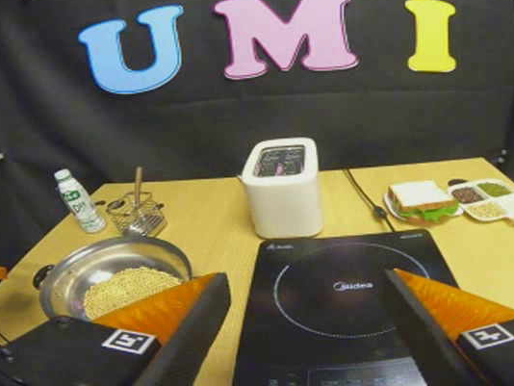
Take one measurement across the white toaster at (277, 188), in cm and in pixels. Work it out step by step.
Actual span ≈ 11.5 cm
Edges: (246, 191), (319, 185)
Apparent span = √((319 - 246)² + (191 - 185)²) = 73 px
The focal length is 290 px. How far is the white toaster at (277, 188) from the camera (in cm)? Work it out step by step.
Distance = focal length × actual span / apparent span = 290 × 11.5 / 73 = 45.7 cm
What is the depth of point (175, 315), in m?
0.096
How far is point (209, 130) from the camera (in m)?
0.855
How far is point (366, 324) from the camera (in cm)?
28.2
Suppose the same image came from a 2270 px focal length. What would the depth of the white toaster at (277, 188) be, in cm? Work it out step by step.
Distance = focal length × actual span / apparent span = 2270 × 11.5 / 73 = 357.6 cm
